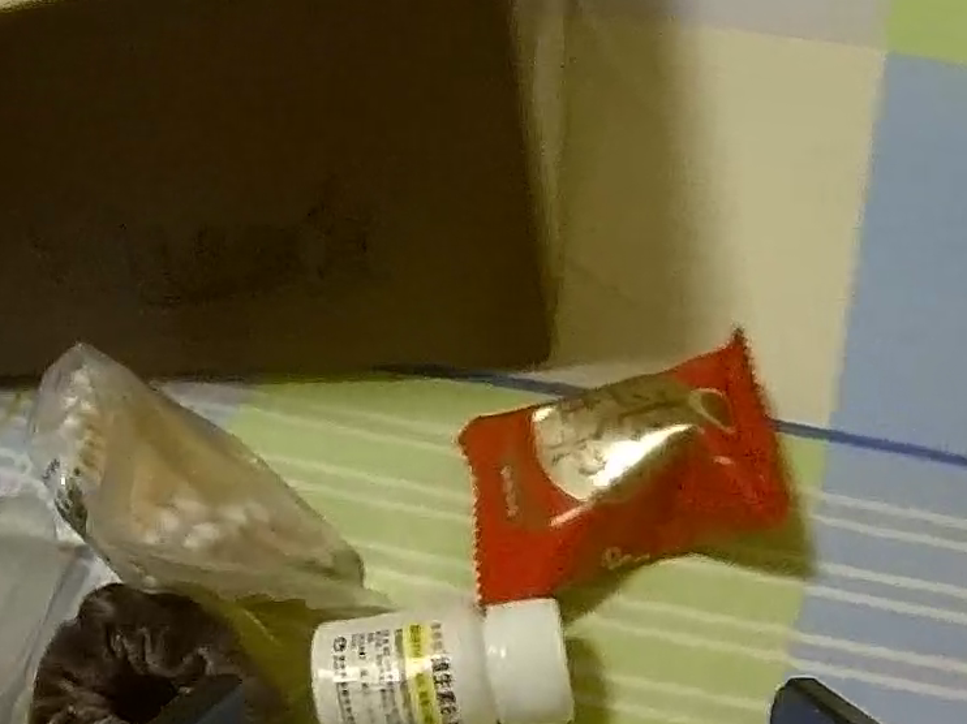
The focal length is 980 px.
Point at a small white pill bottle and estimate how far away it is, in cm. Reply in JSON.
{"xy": [451, 676], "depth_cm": 17.2}
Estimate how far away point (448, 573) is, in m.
0.21
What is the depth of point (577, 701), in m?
0.19
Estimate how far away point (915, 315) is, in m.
0.24
